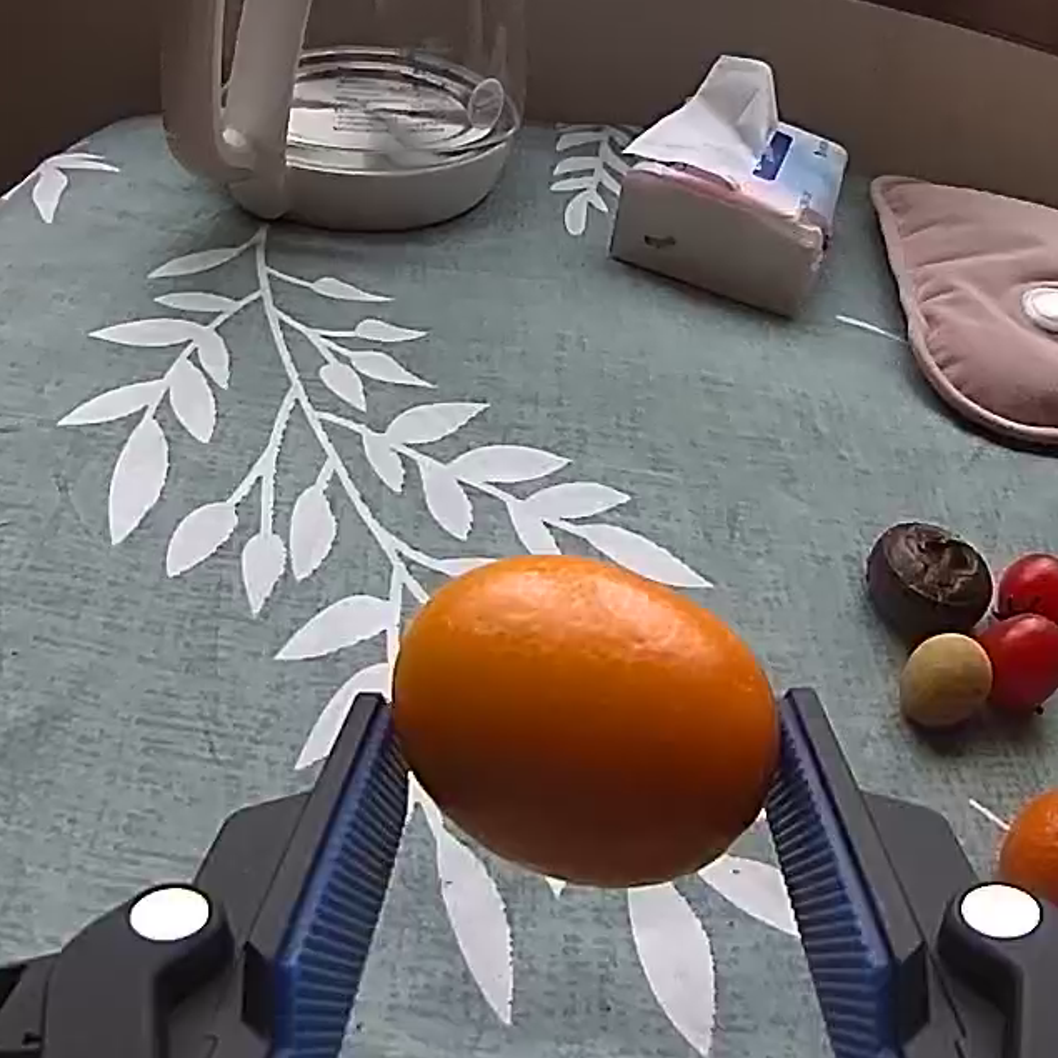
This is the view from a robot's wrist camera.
<question>Perspective aside, which is larger in reality, the tissue pack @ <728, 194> or the tangerine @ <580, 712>?
A: the tangerine
B: the tissue pack</question>
<answer>B</answer>
<question>would the dark brown fruit @ <923, 577> travel farther from the camera or closer to it on its way to the tissue pack?
A: closer
B: farther</question>
<answer>B</answer>
<question>Is the tissue pack down or up from the tangerine, going by the image?
A: up
B: down</question>
<answer>A</answer>
<question>Which direction in the image, down or up, should the dark brown fruit @ <923, 577> be moved toward the tissue pack?
A: up
B: down</question>
<answer>A</answer>
<question>left or right: which way does the dark brown fruit @ <923, 577> go to reach the tangerine?
A: right
B: left</question>
<answer>B</answer>
<question>In this wrist-camera image, is the tangerine farther from the camera than the tissue pack or closer to it?
A: closer
B: farther</question>
<answer>A</answer>
<question>Which direction must the tissue pack be moved, horizontally, to be centred in the photograph?
A: left
B: right</question>
<answer>A</answer>
